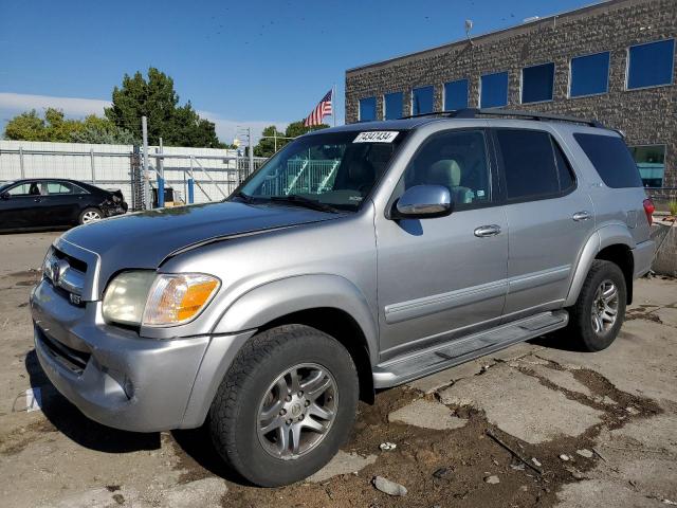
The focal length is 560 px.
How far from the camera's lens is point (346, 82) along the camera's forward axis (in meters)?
30.2

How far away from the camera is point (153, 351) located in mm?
2350

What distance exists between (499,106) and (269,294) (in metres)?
22.3

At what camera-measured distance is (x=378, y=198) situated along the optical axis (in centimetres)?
314

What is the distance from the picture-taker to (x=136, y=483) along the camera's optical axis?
112 inches

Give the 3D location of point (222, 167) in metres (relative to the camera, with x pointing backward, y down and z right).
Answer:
(-24.80, -3.79, -5.10)

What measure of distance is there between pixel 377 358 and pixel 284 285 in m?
0.80

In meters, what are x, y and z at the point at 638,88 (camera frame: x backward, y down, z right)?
(-18.86, -5.54, 10.04)

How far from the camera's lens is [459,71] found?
24.3 meters

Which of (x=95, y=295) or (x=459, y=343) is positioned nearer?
(x=95, y=295)

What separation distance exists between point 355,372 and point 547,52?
21264 millimetres

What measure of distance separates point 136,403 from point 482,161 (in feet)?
8.62

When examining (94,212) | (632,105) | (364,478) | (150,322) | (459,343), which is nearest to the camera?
(150,322)

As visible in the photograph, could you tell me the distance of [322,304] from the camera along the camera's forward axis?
2.75 m

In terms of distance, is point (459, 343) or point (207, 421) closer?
point (207, 421)

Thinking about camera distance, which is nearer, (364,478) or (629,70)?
(364,478)

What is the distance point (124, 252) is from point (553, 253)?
9.73 feet

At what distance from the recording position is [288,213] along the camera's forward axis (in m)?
3.16

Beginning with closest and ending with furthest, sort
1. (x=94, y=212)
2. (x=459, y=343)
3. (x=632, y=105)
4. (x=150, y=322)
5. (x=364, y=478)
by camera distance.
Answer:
(x=150, y=322) → (x=364, y=478) → (x=459, y=343) → (x=94, y=212) → (x=632, y=105)

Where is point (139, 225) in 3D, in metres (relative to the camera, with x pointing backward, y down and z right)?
(-3.01, -0.15, -1.06)

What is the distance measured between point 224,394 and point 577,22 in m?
21.5

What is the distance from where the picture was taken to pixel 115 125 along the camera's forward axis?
49.9m

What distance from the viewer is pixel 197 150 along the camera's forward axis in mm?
24797
